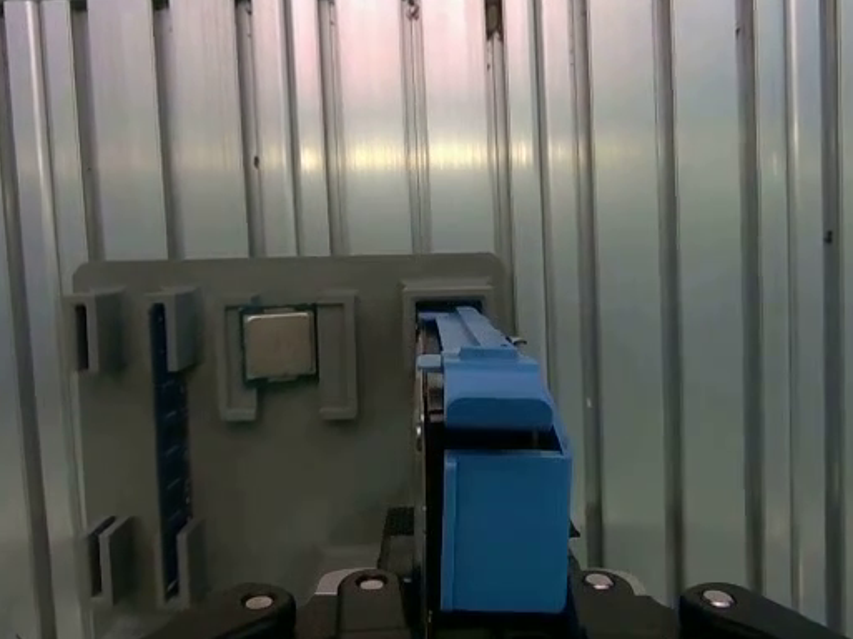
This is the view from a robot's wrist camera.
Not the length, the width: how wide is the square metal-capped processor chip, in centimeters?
About 3.2 centimeters across.
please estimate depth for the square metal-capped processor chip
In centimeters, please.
30.6 centimeters from the camera.
